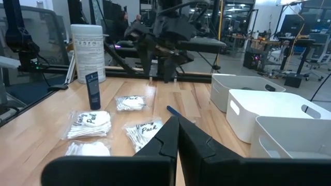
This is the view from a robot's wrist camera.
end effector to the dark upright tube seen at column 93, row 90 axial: 32 cm.
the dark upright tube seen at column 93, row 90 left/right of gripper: Left.
